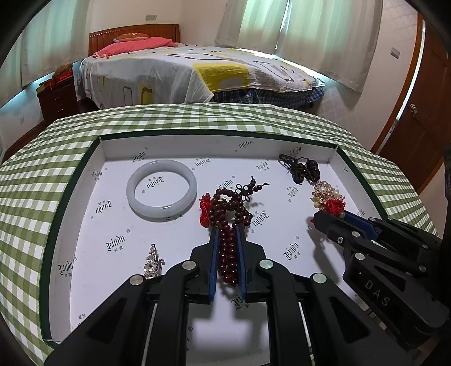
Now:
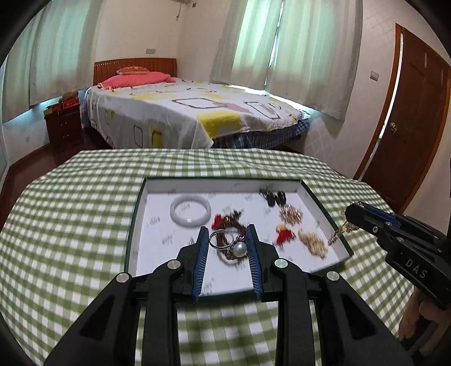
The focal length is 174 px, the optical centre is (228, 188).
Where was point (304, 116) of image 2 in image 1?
[319, 84]
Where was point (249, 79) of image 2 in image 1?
[258, 43]
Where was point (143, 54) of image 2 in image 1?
[142, 21]
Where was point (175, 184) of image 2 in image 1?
[145, 142]
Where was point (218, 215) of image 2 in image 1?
[206, 198]
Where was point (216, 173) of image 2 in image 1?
[212, 128]
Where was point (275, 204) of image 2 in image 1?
[304, 180]
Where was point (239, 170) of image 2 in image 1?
[247, 125]
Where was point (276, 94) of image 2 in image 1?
[288, 59]
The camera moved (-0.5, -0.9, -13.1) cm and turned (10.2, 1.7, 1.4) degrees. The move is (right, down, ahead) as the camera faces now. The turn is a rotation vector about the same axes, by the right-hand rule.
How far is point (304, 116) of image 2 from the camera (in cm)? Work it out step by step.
Match in image 1: (319, 84)
Lens distortion: too large to triangulate
Estimated depth: about 144.3 cm
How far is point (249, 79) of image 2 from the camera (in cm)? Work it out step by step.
Match in image 1: (258, 43)
Lens distortion: too large to triangulate
Estimated depth: about 162.1 cm
